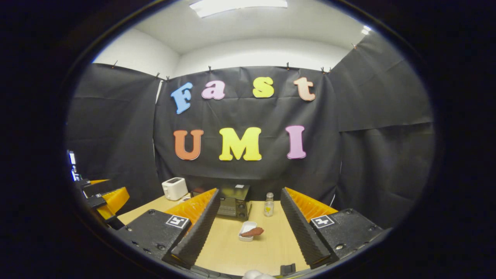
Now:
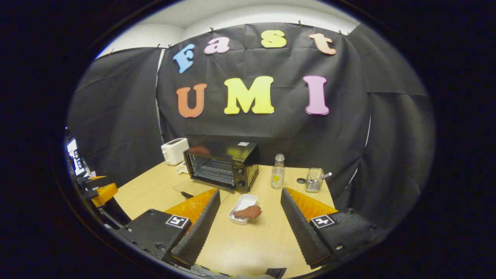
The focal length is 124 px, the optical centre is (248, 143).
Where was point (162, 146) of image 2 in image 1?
[163, 184]
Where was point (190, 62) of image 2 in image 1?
[187, 104]
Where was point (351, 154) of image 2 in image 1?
[328, 184]
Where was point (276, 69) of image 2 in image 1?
[264, 120]
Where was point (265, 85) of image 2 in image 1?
[254, 135]
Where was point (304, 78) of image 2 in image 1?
[286, 128]
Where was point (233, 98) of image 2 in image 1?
[227, 146]
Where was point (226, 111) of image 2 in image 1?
[221, 157]
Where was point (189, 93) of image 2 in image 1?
[186, 136]
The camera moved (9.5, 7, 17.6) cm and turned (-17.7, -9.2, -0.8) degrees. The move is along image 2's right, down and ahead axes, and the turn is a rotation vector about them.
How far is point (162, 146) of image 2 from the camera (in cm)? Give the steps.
Same point in image 1: (163, 184)
Lens distortion: too large to triangulate
Depth ≈ 73.7 cm
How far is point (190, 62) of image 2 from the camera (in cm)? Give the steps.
Same point in image 1: (187, 104)
Lens distortion: too large to triangulate
Depth ≈ 76.8 cm
